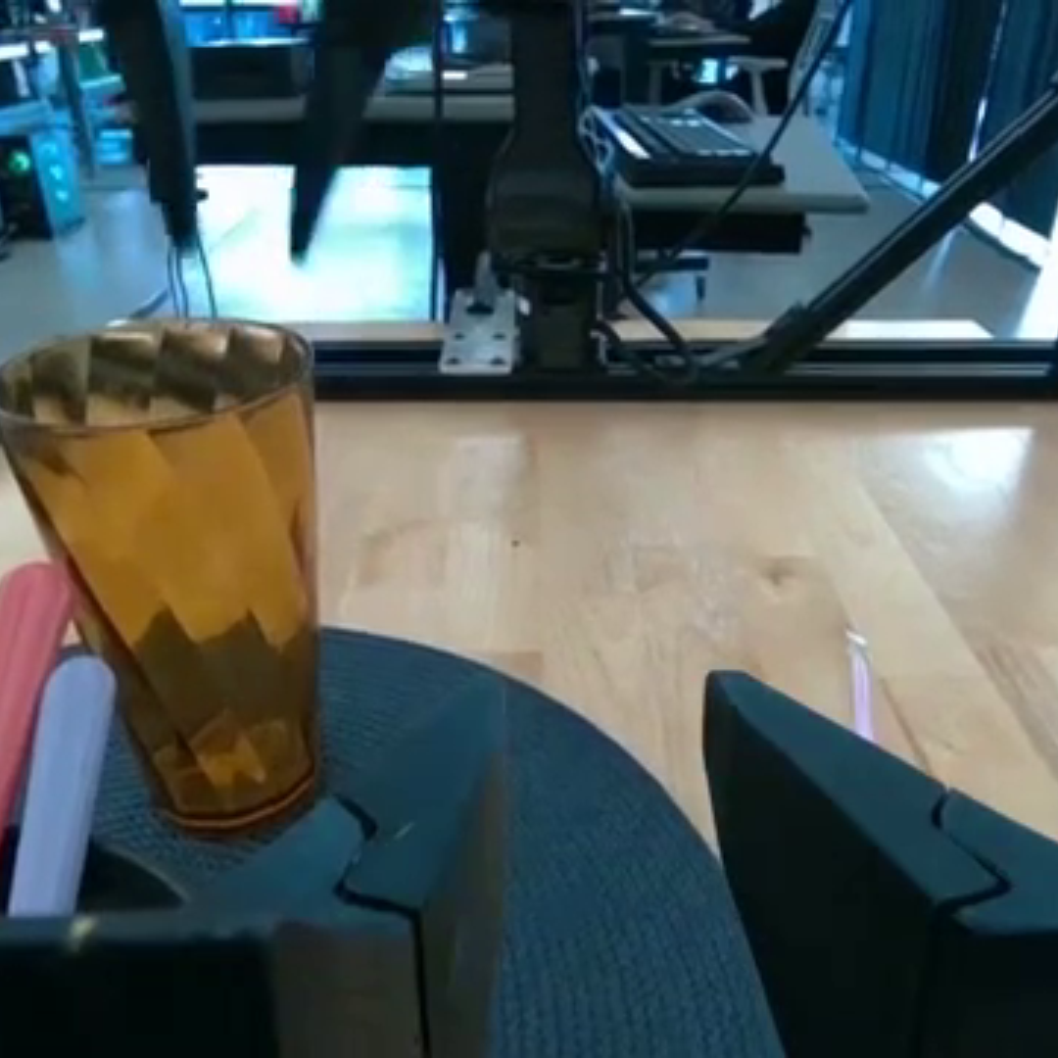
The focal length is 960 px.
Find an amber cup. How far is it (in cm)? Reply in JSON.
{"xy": [139, 480], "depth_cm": 24.5}
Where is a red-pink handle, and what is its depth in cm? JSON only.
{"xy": [27, 615], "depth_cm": 24.0}
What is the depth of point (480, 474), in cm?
56.1
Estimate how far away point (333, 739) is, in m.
0.365
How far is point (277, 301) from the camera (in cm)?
313.6
